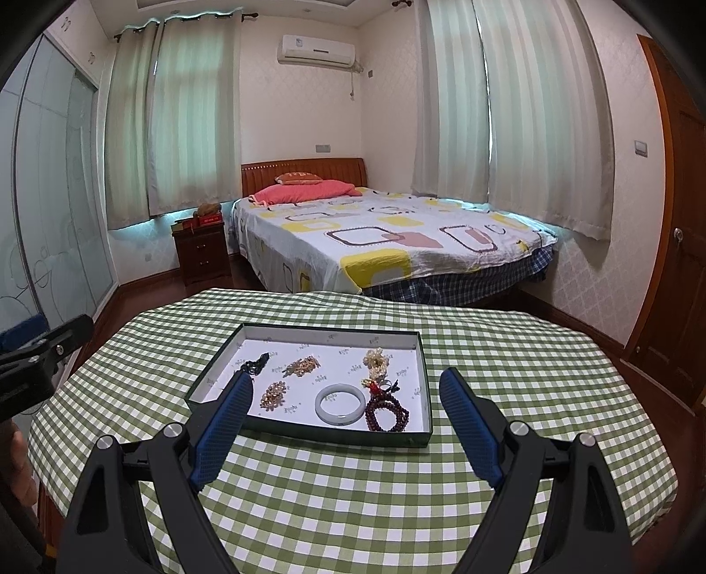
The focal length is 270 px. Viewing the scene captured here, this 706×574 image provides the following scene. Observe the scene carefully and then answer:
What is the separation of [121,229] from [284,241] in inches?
80.43

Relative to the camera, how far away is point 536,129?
1039mm

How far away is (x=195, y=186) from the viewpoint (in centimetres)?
202.1

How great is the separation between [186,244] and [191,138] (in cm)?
100.8

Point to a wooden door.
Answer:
[684, 221]

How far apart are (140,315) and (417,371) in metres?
0.71

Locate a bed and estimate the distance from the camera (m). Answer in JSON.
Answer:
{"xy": [388, 247], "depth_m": 0.786}

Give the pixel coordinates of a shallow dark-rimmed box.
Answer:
(420,367)

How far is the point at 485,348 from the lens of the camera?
0.45 m

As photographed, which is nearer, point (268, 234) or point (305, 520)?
point (305, 520)

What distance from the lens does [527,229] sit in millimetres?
1255

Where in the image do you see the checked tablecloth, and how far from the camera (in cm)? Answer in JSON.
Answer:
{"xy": [353, 486], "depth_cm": 24.7}

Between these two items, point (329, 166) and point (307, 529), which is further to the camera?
point (329, 166)

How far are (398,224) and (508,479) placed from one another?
1.13 metres

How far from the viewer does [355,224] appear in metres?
1.09

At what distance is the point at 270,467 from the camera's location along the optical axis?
10.53 inches

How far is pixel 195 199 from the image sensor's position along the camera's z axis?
6.785 feet

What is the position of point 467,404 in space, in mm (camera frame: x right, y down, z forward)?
(41, 34, 79)

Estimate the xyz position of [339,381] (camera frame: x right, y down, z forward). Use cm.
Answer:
(-0.8, 11.9, 40.0)

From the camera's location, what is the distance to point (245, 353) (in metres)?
0.46

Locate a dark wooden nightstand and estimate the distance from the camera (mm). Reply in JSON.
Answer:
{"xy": [201, 252], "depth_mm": 2024}

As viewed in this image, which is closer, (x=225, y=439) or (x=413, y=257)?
(x=225, y=439)

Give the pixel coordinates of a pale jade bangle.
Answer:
[340,404]
